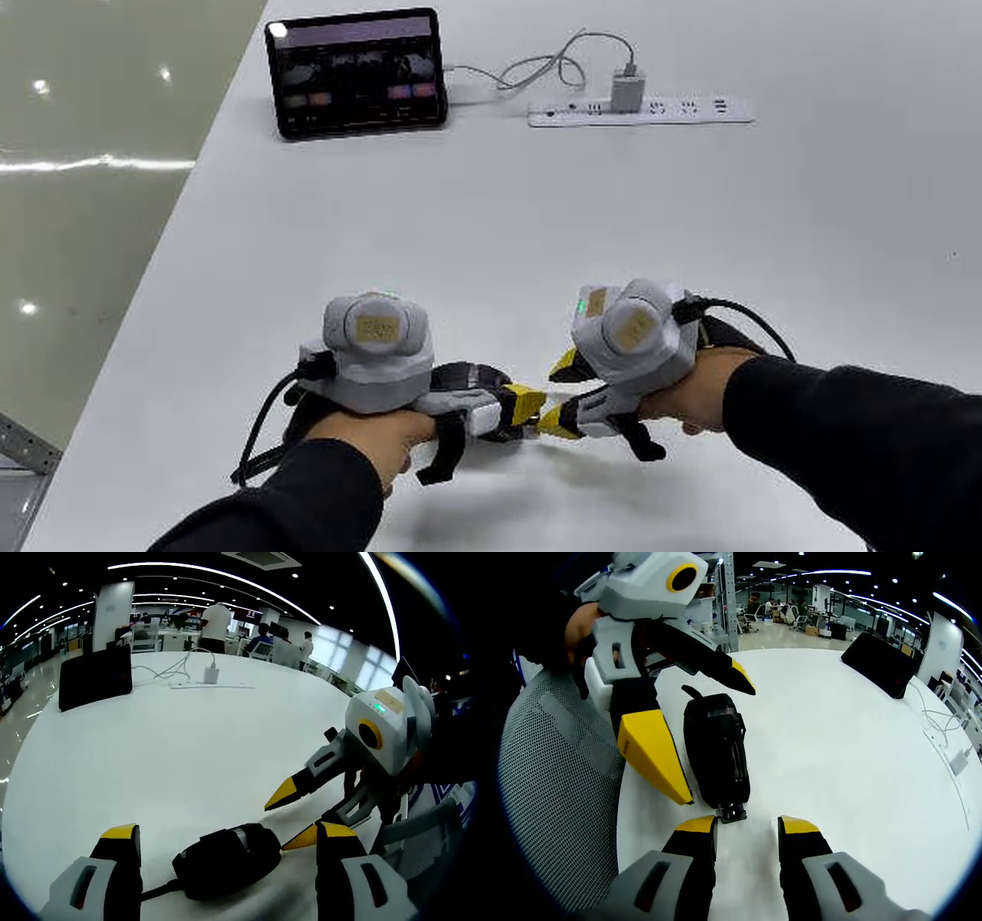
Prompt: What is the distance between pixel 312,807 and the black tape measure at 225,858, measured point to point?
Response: About 0.197 meters.

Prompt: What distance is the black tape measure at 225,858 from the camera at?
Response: About 0.081 meters.

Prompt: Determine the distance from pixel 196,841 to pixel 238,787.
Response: About 0.099 meters.

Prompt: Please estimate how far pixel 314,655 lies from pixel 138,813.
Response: About 6.410 meters.

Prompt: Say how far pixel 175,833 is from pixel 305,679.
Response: About 1.157 meters.

